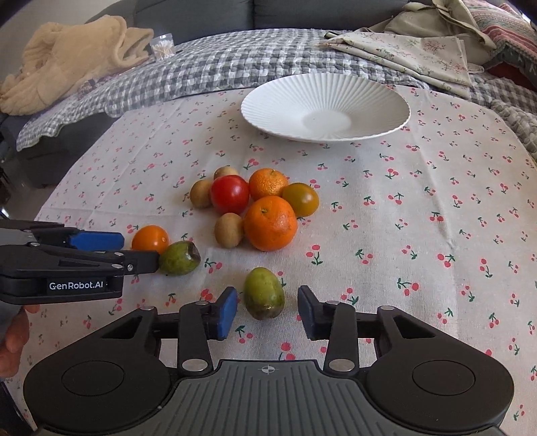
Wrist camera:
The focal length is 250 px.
Can the hand, opened 40mm, get around the green fruit at <263, 295>? Answer in JSON.
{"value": true}

Tell me the distance from the viewpoint to the orange tomato at <151, 238>. I need it in mm. Answer in JSON.
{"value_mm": 204}

Work out how far the red tomato at <230, 191> is from the camera's viewpoint. I need it in mm. Answer in JSON.
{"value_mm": 216}

Calculate the distance from the red tomato at <230, 191> to the green fruit at <263, 295>. I need it in mm. Answer in JSON.
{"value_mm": 100}

